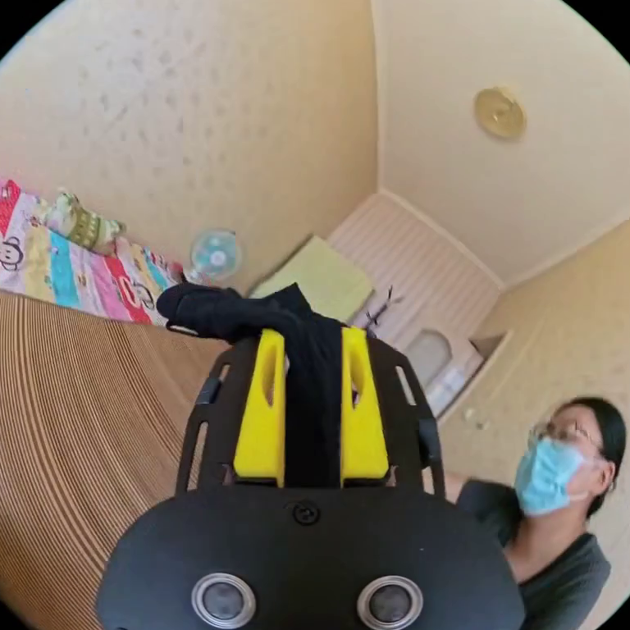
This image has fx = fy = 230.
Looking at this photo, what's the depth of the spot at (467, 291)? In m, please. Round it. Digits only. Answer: 2.5
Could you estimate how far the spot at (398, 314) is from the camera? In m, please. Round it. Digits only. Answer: 2.7
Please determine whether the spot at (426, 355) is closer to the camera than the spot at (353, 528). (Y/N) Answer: N.
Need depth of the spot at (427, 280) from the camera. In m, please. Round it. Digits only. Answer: 2.6
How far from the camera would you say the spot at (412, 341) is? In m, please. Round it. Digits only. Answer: 2.7
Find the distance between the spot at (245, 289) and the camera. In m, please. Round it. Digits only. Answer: 2.3
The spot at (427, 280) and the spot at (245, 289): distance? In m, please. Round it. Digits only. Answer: 2.1
